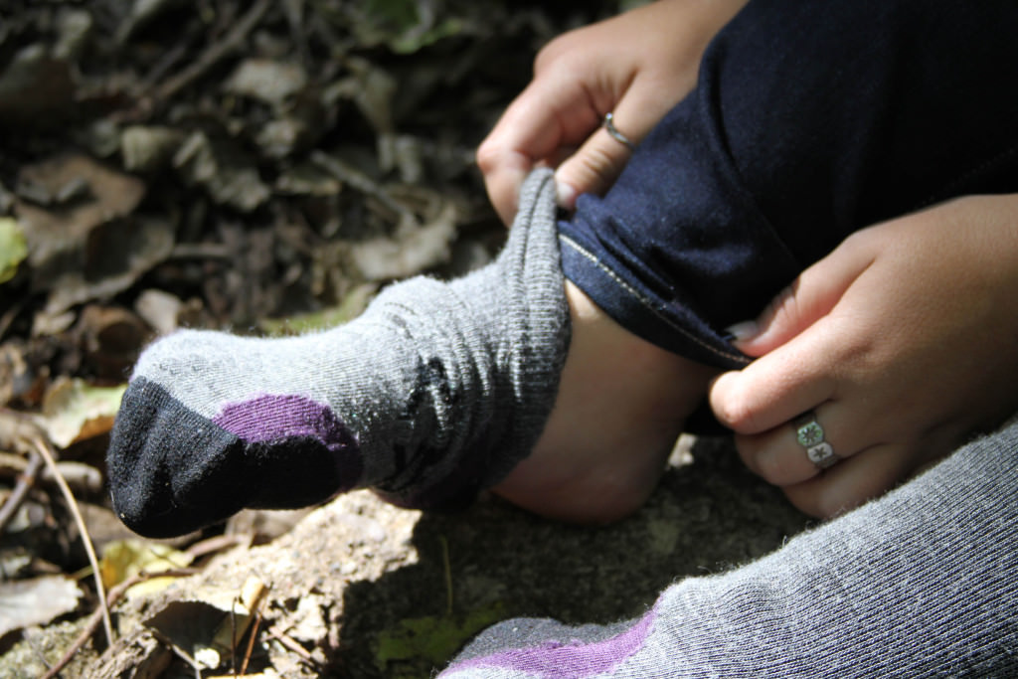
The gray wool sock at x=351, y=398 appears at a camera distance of 48.5 cm.
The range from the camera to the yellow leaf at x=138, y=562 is 56.6 cm.
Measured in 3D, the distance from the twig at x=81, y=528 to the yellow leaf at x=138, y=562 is 3.1 cm.
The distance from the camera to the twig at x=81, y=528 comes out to 55.5 cm.
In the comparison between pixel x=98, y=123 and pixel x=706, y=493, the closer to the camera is pixel x=706, y=493.
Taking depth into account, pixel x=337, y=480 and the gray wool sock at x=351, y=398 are 3.4 cm apart.
